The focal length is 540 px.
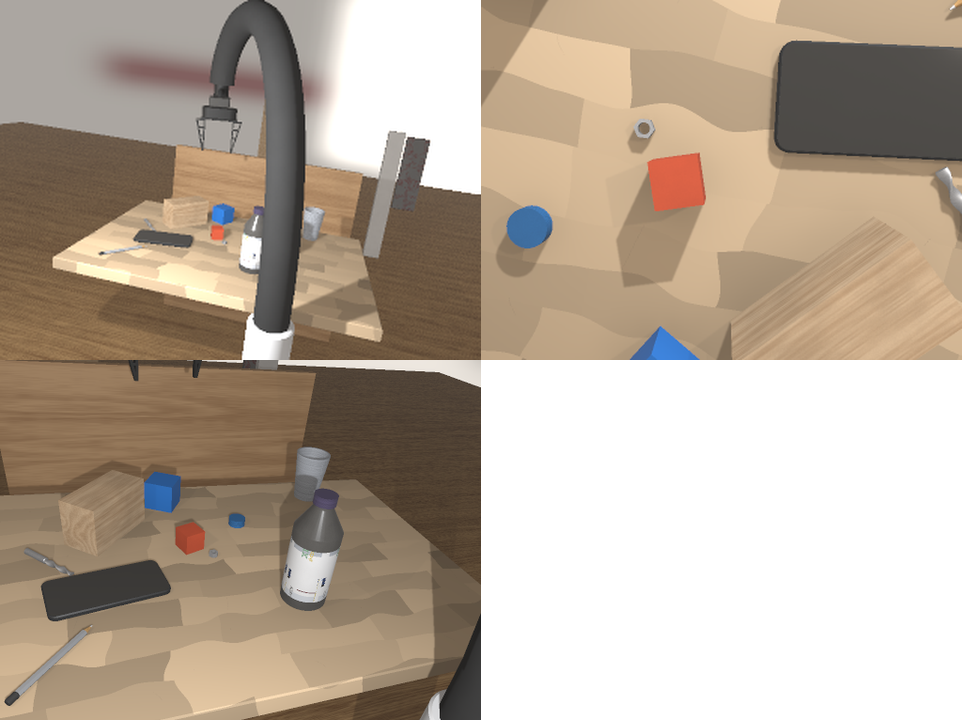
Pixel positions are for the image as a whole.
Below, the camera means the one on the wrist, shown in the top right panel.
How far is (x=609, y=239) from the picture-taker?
38.8cm

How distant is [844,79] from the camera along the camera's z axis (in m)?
0.37

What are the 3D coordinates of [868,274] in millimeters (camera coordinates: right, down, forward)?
(84, 54, 311)

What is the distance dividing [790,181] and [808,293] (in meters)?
0.08

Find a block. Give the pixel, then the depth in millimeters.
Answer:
(842,327), 315 millimeters

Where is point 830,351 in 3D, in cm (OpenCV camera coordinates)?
(6.3, 10.0, 31.6)

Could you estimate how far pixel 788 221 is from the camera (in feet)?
1.27

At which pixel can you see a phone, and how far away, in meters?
(894, 101), 0.370 meters

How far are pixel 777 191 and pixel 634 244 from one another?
11.0cm

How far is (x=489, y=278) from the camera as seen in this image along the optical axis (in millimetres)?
392

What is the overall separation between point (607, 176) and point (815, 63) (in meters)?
0.16

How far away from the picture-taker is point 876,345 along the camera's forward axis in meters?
0.32

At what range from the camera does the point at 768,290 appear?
0.39m

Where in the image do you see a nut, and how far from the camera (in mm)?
(637, 128), 374 mm

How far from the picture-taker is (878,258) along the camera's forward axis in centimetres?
31.6

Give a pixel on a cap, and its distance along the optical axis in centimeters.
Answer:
(529, 227), 37.4 centimeters

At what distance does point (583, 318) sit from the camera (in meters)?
0.39
